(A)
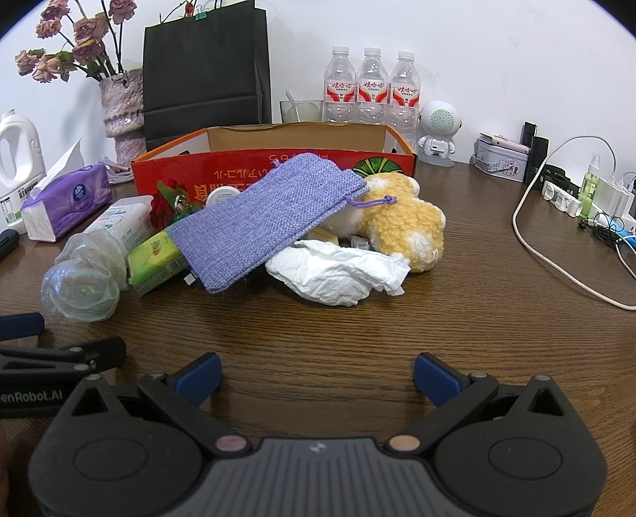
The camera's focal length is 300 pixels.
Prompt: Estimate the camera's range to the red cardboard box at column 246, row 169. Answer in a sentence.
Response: The red cardboard box at column 246, row 169 sits 27.2 cm from the camera.

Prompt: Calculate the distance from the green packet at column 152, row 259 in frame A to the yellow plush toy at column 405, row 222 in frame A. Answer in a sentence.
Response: The distance of the green packet at column 152, row 259 in frame A from the yellow plush toy at column 405, row 222 in frame A is about 18.4 cm.

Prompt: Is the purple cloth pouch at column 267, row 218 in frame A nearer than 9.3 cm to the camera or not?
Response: No

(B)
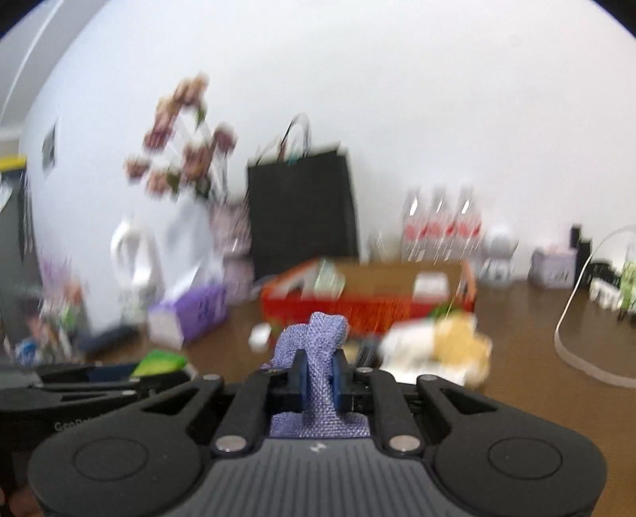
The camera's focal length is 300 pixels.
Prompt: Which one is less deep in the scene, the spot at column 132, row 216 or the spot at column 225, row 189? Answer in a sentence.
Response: Weighing the spot at column 132, row 216 against the spot at column 225, row 189 for camera distance, the nearer is the spot at column 225, row 189.

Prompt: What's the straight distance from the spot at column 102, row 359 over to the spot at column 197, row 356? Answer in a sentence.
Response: Taking depth into account, the spot at column 102, row 359 and the spot at column 197, row 356 are 20.7 cm apart.

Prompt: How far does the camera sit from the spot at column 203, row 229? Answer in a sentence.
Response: The spot at column 203, row 229 is at a depth of 89.8 cm.

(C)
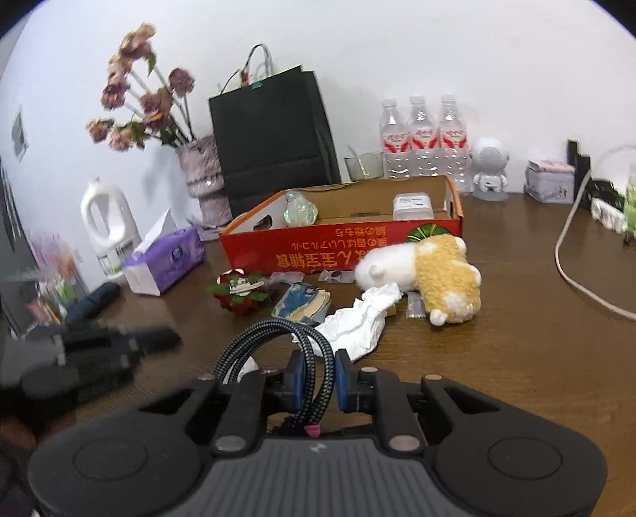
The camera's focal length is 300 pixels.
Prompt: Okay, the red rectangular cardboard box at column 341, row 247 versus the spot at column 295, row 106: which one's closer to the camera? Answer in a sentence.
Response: Of the red rectangular cardboard box at column 341, row 247 and the spot at column 295, row 106, nearest the camera position is the red rectangular cardboard box at column 341, row 247.

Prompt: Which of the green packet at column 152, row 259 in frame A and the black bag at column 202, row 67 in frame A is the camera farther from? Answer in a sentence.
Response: Of the green packet at column 152, row 259 in frame A and the black bag at column 202, row 67 in frame A, the more distant from the viewpoint is the black bag.

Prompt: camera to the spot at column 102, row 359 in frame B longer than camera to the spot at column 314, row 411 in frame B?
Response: Yes

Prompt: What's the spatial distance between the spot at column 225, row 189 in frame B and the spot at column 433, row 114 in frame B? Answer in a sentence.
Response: The vector from the spot at column 225, row 189 in frame B to the spot at column 433, row 114 in frame B has a length of 54.1 cm.

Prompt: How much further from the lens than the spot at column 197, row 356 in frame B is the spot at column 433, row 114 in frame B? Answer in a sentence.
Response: The difference in camera distance, the spot at column 433, row 114 in frame B minus the spot at column 197, row 356 in frame B, is 15.5 cm.

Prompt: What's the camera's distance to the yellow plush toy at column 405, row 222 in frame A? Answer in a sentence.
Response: The range from the camera to the yellow plush toy at column 405, row 222 in frame A is 19.2 cm.

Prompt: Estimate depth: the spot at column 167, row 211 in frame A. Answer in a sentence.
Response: Measured from the camera, the spot at column 167, row 211 in frame A is 25.5 cm away.

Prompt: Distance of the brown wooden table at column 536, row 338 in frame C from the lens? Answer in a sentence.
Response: The picture puts the brown wooden table at column 536, row 338 in frame C at a depth of 20.8 cm.

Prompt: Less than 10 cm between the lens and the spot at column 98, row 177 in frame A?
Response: No

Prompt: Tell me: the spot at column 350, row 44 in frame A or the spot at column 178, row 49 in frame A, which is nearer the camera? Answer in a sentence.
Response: Depth-wise, of the spot at column 350, row 44 in frame A and the spot at column 178, row 49 in frame A, the nearer is the spot at column 178, row 49 in frame A.

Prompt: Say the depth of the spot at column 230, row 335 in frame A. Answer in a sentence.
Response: The depth at the spot at column 230, row 335 in frame A is 17.1 cm.

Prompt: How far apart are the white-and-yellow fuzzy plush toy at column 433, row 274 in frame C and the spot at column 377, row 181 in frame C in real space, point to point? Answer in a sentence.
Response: The spot at column 377, row 181 in frame C lies at a distance from the white-and-yellow fuzzy plush toy at column 433, row 274 in frame C of about 30.4 cm.

